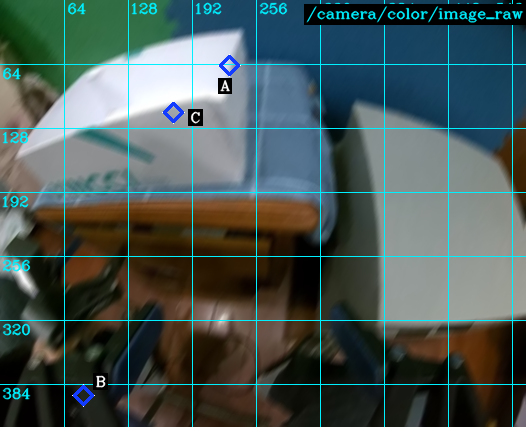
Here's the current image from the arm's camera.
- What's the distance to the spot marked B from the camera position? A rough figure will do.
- about 4cm
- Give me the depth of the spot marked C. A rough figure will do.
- about 17cm
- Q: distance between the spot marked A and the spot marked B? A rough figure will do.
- about 25cm
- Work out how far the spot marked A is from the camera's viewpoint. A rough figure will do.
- about 19cm
